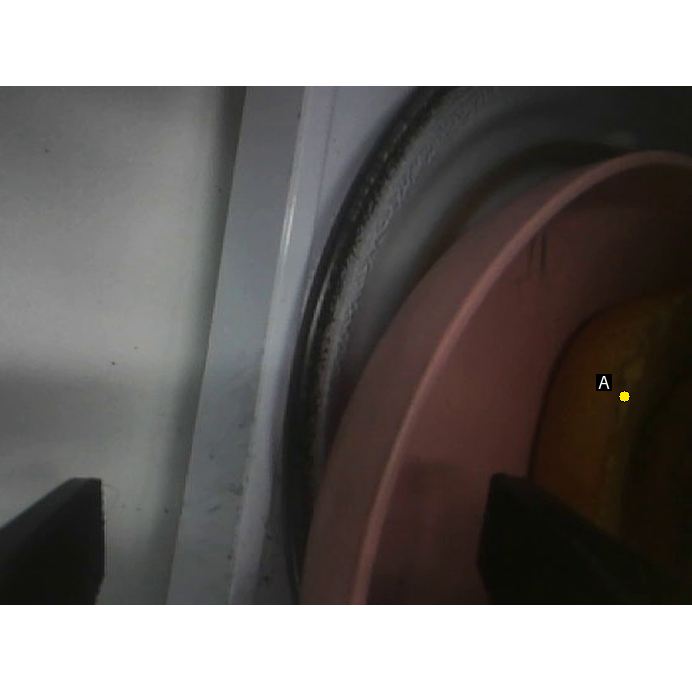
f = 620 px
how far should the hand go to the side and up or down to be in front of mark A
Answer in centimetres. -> 9.1 right, 0.2 up
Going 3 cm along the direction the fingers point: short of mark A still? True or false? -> True.
